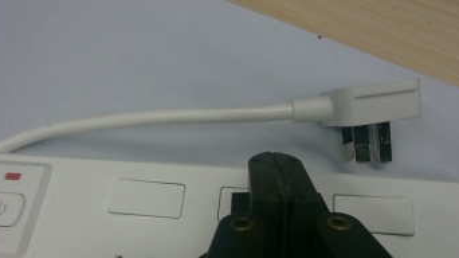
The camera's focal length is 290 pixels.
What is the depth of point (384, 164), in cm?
14.3
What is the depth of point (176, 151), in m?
0.15
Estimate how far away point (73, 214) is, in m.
0.12
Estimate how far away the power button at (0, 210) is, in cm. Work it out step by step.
Real size ≈ 1.4 cm
Edges: (0, 192), (0, 226)
Size in the image = 226 − 192 = 34 px
Distance = focal length × real size / size in the image = 290 × 1.4 / 34 = 11.9 cm
